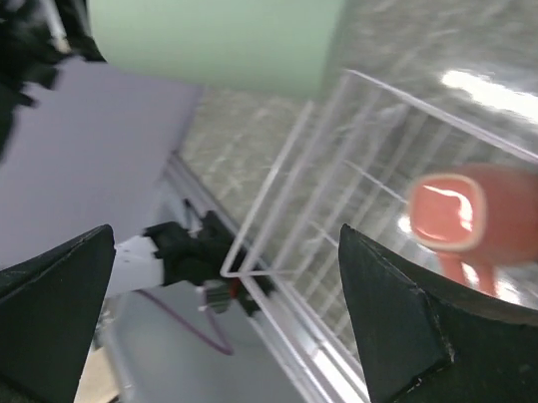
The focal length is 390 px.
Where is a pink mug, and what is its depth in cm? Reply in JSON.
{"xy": [480, 214], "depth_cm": 23.6}
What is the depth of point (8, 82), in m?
0.338
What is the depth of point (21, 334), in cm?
8.7
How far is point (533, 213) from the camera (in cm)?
25.6
